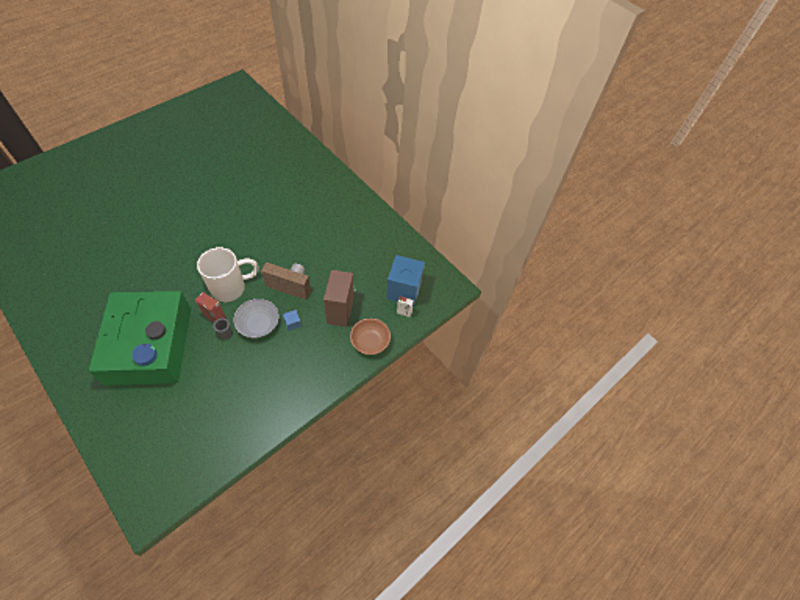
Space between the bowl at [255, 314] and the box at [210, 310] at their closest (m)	0.024 m
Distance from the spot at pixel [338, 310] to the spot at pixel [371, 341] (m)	0.101 m
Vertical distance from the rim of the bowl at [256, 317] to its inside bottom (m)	0.024 m
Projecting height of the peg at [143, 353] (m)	0.014 m
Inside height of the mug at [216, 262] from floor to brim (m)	0.088 m
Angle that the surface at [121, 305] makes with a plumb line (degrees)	89°
